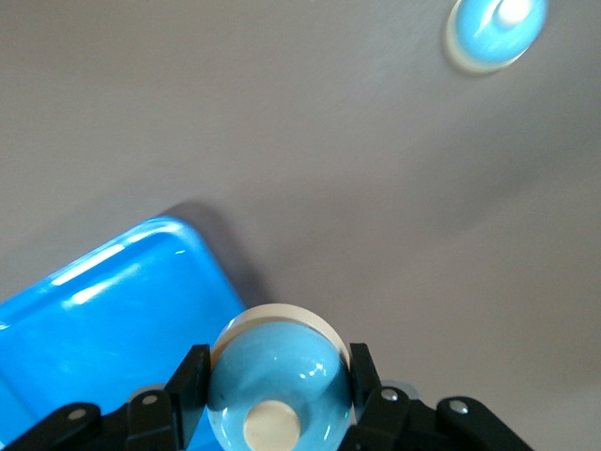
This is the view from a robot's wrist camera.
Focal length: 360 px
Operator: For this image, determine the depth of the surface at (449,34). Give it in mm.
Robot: About 283 millimeters.
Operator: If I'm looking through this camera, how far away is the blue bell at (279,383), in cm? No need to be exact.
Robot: I'd estimate 13 centimeters.
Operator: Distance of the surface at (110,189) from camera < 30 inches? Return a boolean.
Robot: true
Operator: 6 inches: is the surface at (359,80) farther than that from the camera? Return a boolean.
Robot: true
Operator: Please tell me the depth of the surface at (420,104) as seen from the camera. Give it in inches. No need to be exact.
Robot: Looks like 12 inches.
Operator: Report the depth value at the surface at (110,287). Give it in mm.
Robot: Depth: 358 millimeters.
